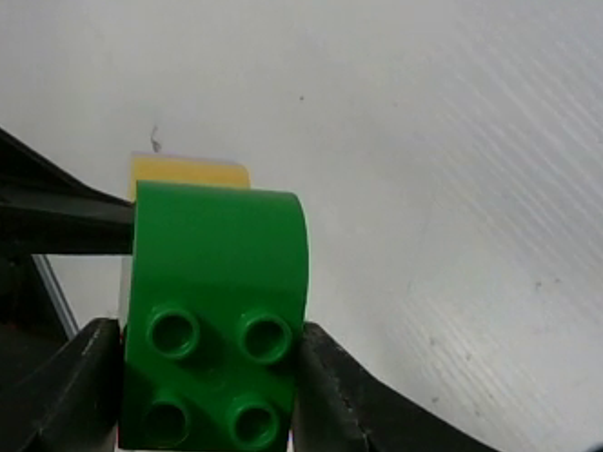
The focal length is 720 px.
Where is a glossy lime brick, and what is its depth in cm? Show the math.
Position in the image: (220, 255)
Edges: (205, 450), (225, 190)
Size in the image = sqrt((225 - 205)^2 + (450 - 190)^2) = 261 px
Actual size: about 5.0 cm
Distance = focal length * actual size / size in the image = 720 * 5.0 / 261 = 13.8 cm
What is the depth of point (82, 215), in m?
0.15
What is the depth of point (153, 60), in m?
0.46
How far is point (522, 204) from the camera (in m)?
0.29
